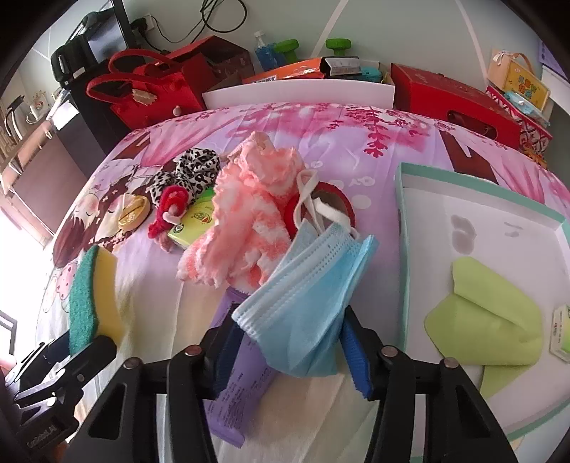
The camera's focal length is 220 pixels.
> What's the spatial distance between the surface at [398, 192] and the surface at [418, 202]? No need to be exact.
Approx. 3cm
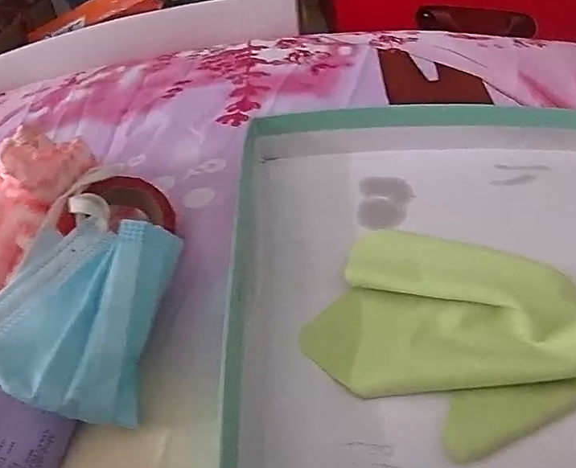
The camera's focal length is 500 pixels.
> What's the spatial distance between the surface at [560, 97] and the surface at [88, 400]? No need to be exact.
Approx. 38cm
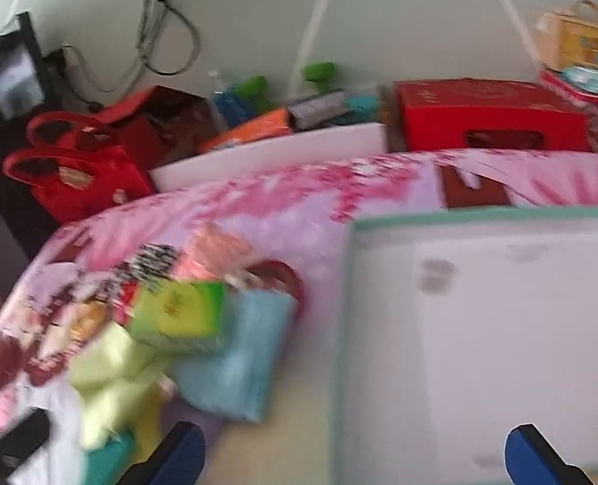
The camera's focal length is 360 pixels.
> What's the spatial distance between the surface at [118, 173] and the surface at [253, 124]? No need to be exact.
Approx. 26cm
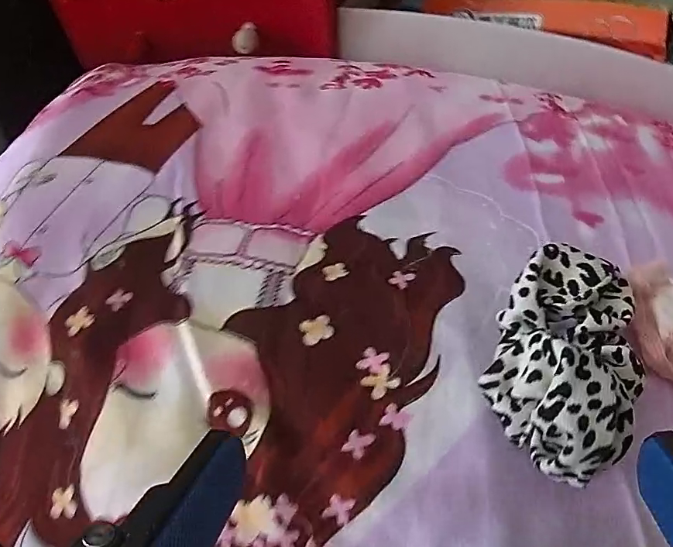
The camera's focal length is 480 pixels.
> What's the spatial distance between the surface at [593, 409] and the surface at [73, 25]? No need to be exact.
Approx. 53cm
